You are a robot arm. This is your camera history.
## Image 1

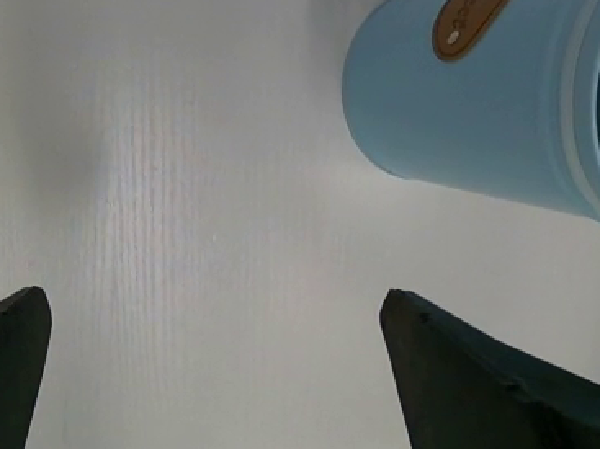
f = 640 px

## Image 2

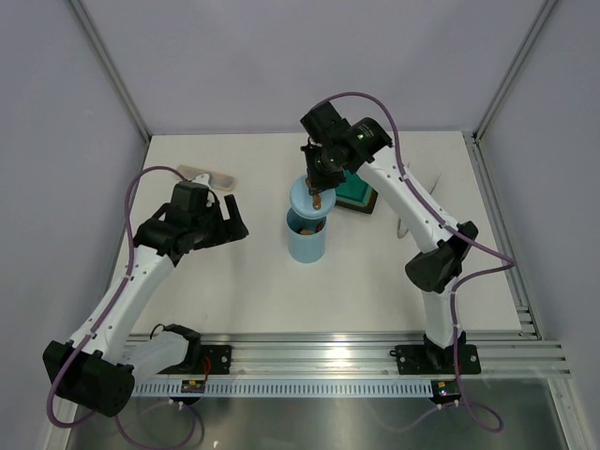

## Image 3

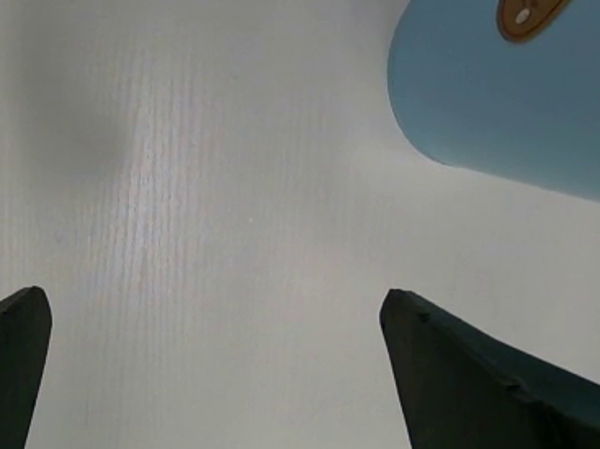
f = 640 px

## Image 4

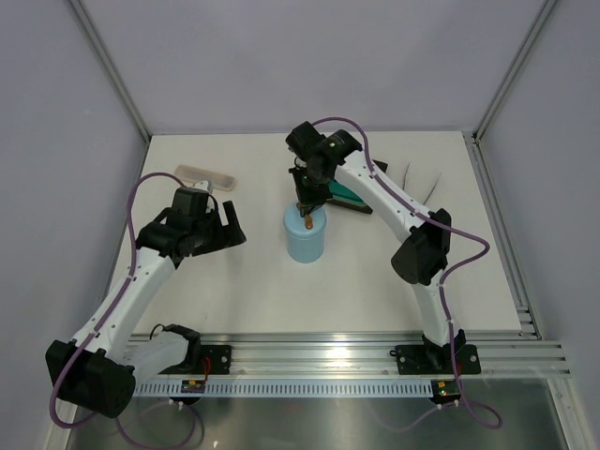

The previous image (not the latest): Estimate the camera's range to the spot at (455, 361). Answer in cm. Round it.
11
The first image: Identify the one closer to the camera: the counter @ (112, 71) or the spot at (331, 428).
counter @ (112, 71)
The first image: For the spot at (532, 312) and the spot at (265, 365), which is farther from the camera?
spot at (532, 312)
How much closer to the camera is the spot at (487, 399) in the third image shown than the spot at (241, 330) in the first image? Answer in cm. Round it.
24
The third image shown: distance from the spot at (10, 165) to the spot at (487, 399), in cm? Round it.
22
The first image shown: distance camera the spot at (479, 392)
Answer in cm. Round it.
10
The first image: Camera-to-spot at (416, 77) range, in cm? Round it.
29
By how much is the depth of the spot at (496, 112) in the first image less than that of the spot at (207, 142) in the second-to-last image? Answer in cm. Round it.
4
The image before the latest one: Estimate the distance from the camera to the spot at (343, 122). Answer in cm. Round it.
32
